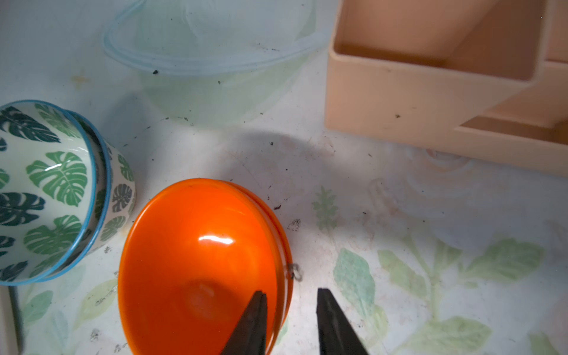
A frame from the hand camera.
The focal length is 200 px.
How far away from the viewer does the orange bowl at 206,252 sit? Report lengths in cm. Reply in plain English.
As far as I can tell, the orange bowl at 206,252 is 13.6 centimetres from the camera.

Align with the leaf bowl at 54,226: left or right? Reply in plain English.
To bring the tool in line with the leaf bowl at 54,226, nudge it left.

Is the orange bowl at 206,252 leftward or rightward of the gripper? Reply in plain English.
Relative to the end effector, the orange bowl at 206,252 falls on the left.

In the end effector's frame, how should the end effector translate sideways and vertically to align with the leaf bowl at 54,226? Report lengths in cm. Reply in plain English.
Aligning the claw with the leaf bowl at 54,226 in the gripper frame takes 21.2 centimetres to the left and 2.5 centimetres down.

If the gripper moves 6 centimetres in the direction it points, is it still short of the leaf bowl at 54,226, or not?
Yes.

